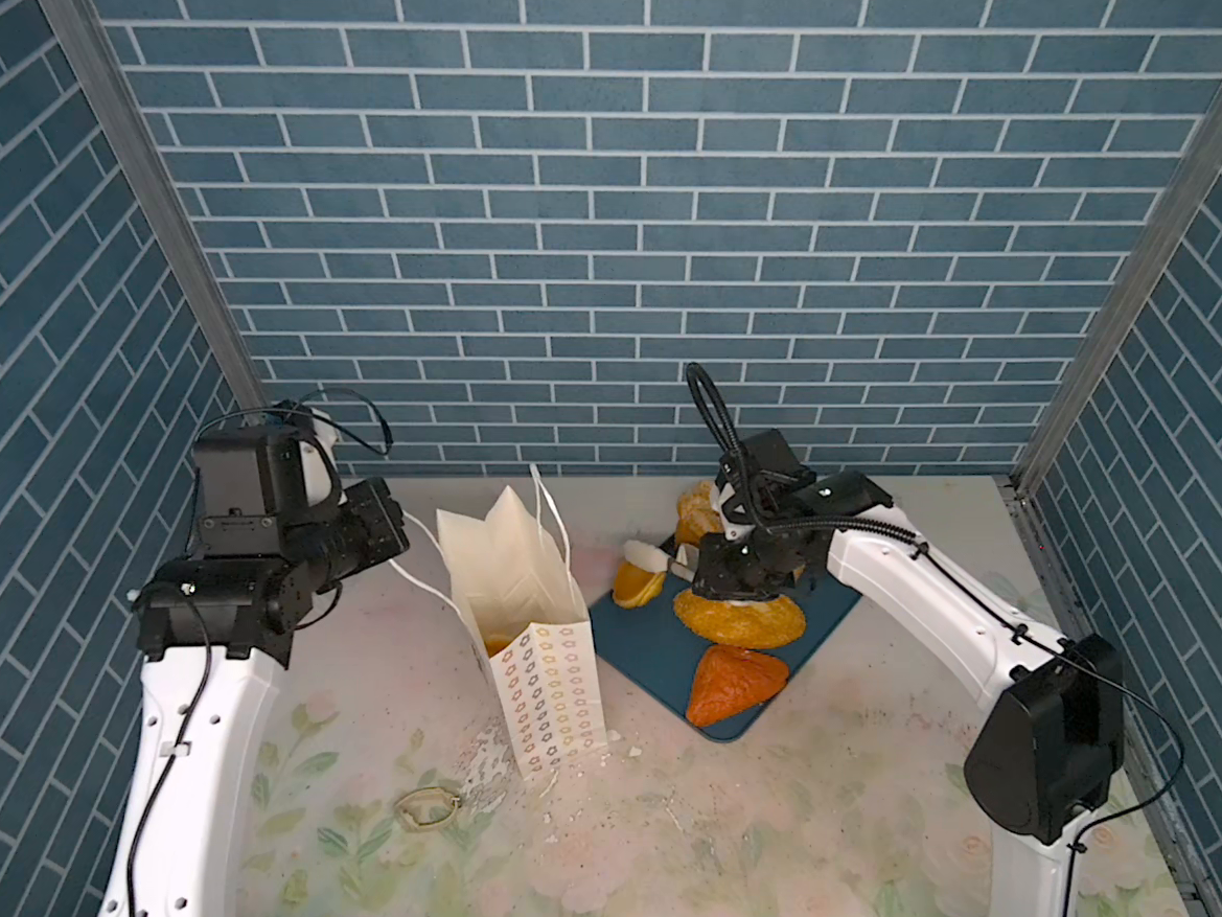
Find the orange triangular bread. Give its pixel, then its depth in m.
(727, 682), 0.955 m
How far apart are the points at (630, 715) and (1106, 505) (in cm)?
73.7
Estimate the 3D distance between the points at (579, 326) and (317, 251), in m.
0.350
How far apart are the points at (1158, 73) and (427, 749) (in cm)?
112.8
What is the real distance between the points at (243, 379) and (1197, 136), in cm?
124.7
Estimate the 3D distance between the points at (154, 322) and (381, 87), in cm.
39.8
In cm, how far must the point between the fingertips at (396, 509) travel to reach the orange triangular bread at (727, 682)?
45.7
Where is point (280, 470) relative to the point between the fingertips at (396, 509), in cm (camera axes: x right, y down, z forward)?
-1.6, -1.7, -20.4
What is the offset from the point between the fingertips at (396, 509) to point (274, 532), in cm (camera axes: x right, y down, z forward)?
-1.3, 2.6, -22.0
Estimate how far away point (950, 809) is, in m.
0.904
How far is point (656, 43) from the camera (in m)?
0.801
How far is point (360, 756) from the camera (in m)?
0.945
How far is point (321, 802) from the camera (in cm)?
90.7
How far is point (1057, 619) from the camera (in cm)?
109.4
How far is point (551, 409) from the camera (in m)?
1.181
